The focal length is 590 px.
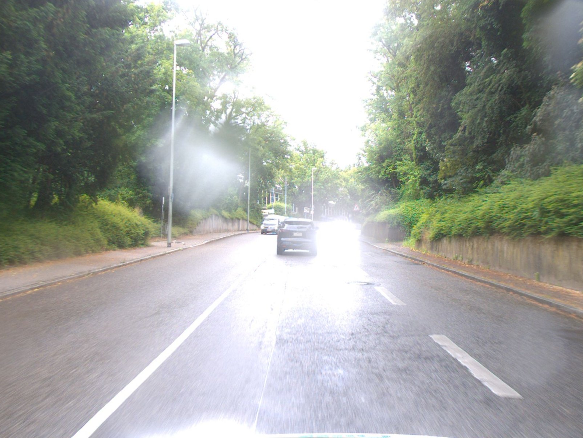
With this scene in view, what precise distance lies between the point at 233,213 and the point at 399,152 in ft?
82.0

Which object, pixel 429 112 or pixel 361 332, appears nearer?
pixel 361 332

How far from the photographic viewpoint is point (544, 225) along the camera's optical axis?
48.9 feet

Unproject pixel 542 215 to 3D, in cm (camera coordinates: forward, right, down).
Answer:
(1469, 636, -9)

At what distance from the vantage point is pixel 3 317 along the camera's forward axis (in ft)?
32.4

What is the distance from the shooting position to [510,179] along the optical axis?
1950 centimetres

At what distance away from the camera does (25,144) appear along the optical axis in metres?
15.8

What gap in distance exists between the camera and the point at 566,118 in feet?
56.6

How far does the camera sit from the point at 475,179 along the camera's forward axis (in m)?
25.1

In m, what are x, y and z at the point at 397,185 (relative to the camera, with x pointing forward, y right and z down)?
(49.20, 8.92, -2.72)

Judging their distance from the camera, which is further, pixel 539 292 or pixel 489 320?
pixel 539 292

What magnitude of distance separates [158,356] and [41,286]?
8.02 metres

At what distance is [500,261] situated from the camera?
60.3ft

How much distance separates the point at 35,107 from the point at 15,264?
174 inches

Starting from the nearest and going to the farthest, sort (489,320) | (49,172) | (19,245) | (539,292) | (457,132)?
(489,320) < (539,292) < (19,245) < (49,172) < (457,132)

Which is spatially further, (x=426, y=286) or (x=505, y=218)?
(x=505, y=218)

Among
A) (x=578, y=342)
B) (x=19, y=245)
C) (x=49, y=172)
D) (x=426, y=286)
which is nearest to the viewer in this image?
(x=578, y=342)

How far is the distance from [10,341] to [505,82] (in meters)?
17.3

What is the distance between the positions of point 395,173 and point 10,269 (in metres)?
35.9

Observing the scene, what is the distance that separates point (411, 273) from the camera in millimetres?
18300

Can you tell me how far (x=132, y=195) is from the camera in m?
40.4

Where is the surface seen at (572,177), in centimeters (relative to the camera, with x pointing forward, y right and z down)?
(1482, 720, -100)

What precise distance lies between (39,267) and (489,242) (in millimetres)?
14177
